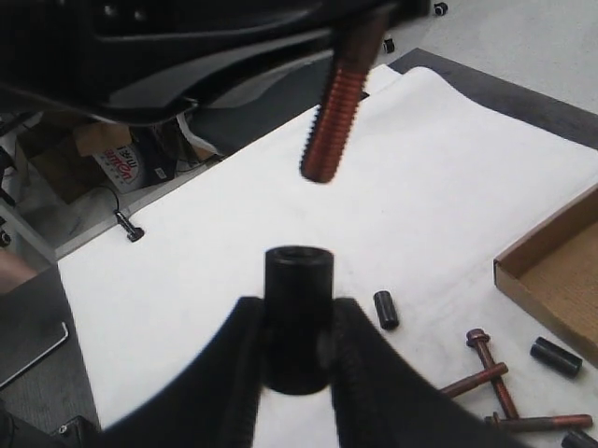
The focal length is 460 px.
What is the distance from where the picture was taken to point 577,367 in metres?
0.35

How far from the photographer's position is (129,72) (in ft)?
0.35

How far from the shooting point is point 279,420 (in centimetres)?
40.7

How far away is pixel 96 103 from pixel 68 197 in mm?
2335

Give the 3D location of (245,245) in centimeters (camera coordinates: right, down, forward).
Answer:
(-6.8, 5.2, 57.8)

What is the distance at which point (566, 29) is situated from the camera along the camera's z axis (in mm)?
1897

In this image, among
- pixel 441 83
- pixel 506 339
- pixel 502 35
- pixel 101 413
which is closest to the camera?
pixel 506 339

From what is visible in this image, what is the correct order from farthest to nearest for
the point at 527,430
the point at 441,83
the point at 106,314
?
1. the point at 441,83
2. the point at 106,314
3. the point at 527,430

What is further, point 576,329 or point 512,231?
point 512,231

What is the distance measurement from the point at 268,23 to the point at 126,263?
0.59 metres

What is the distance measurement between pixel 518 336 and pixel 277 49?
14.84 inches

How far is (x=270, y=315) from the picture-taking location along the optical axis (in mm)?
110

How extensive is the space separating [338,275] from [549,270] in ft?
0.67

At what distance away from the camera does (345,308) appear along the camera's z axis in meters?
0.11

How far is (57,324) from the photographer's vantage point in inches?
23.05

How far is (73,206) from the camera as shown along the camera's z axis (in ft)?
7.28

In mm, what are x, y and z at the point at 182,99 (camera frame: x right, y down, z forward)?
(-34, -30, 134)

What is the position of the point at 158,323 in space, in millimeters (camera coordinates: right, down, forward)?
(-163, 138, 532)

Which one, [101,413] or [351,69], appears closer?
[351,69]

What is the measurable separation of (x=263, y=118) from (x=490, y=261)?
993 millimetres

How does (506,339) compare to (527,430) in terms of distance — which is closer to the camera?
(527,430)

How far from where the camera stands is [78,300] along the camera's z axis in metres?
0.60

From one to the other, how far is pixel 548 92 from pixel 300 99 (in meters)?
0.93
